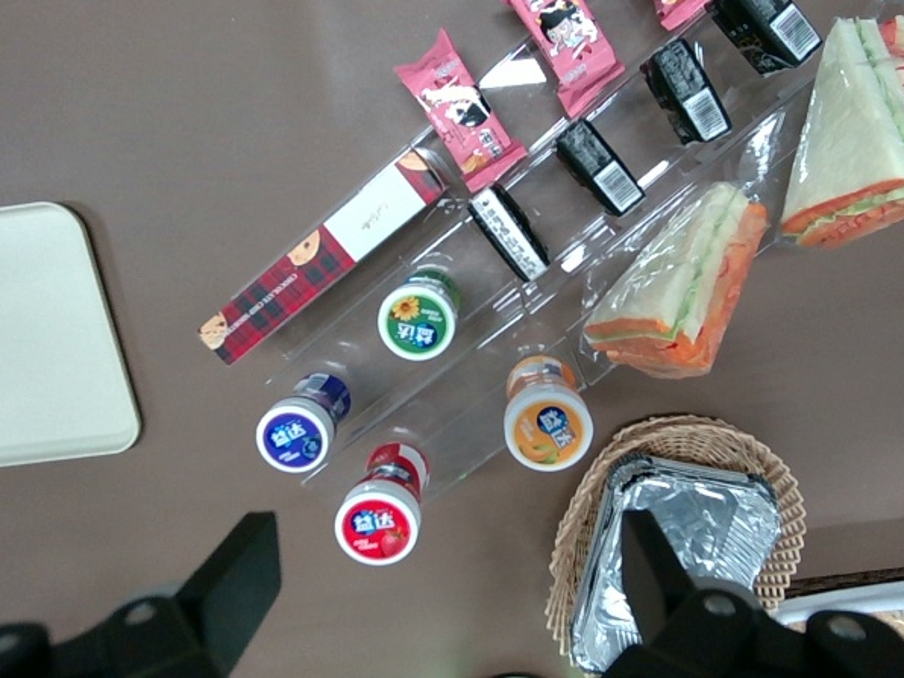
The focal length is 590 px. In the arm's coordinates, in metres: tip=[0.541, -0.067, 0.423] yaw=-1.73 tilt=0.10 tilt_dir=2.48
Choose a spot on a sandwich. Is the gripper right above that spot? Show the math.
Sandwich: at (880, 119)
Spot straight below the gripper: (503, 278)
Offset right in the picture ≈ 0.218 m
Offset up in the picture ≈ 0.119 m
Picture right, in the arm's axes = (cos(yaw), sin(yaw)) = (cos(-1.73), sin(-1.73)) = (-0.159, -0.987)
Picture up, in the arm's axes = (-sin(yaw), cos(yaw)) = (0.987, -0.159)
Move = offset right × picture right + offset up × picture up = 0.218 × (-0.159, -0.987) + 0.119 × (0.987, -0.159) = (0.083, -0.234) m
New position = tip + move = (0.541, -0.067) + (0.083, -0.234) = (0.624, -0.301) m
Distance to move = √(0.083² + (-0.234)²) = 0.248 m
Lined up (within 0.02 m)? 0.248 ≥ 0.02, so no
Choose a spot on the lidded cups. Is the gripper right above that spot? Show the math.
Lidded cups: at (381, 524)
Spot straight below the gripper: (503, 278)
Offset right in the picture ≈ -0.076 m
Offset up in the picture ≈ -0.129 m
Picture right, in the arm's axes = (cos(yaw), sin(yaw)) = (cos(-1.73), sin(-1.73)) = (-0.159, -0.987)
Picture up, in the arm's axes = (-sin(yaw), cos(yaw)) = (0.987, -0.159)
Move = offset right × picture right + offset up × picture up = -0.076 × (-0.159, -0.987) + (-0.129) × (0.987, -0.159) = (-0.115, 0.096) m
New position = tip + move = (0.541, -0.067) + (-0.115, 0.096) = (0.426, 0.029) m
Distance to move = √((-0.115)² + 0.096²) = 0.150 m
Lined up (within 0.02 m)? 0.150 ≥ 0.02, so no
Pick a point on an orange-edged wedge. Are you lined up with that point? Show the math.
Orange-edged wedge: at (675, 288)
Spot straight below the gripper: (503, 278)
Offset right in the picture ≈ 0.105 m
Offset up in the picture ≈ 0.026 m
Picture right, in the arm's axes = (cos(yaw), sin(yaw)) = (cos(-1.73), sin(-1.73)) = (-0.159, -0.987)
Picture up, in the arm's axes = (-sin(yaw), cos(yaw)) = (0.987, -0.159)
Move = offset right × picture right + offset up × picture up = 0.105 × (-0.159, -0.987) + 0.026 × (0.987, -0.159) = (0.009, -0.108) m
New position = tip + move = (0.541, -0.067) + (0.009, -0.108) = (0.550, -0.175) m
Distance to move = √(0.009² + (-0.108)²) = 0.108 m
Lined up (within 0.02 m)? 0.108 ≥ 0.02, so no
